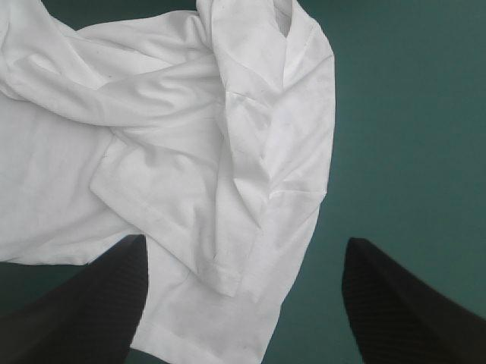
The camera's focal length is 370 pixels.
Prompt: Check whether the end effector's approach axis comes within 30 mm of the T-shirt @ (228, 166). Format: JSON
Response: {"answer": false}

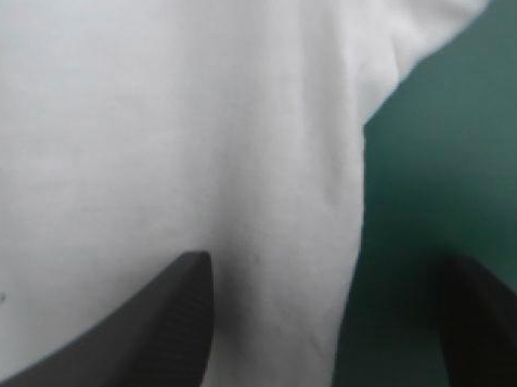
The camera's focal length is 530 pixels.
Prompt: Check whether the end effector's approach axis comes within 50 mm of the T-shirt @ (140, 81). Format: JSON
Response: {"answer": false}

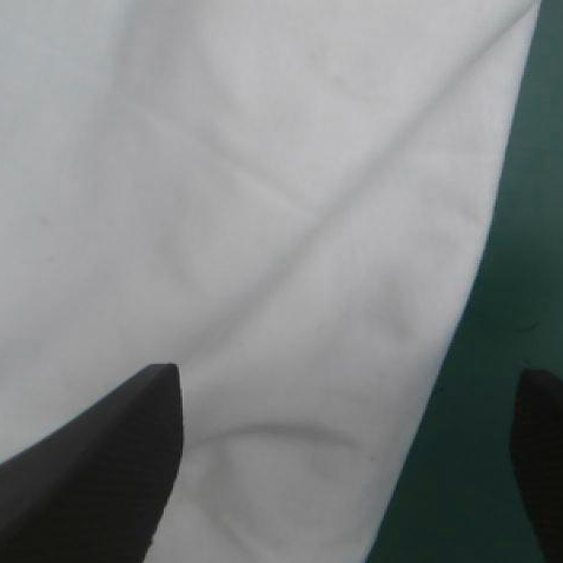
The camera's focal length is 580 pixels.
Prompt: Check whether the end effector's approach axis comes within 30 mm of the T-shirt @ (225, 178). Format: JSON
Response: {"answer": false}

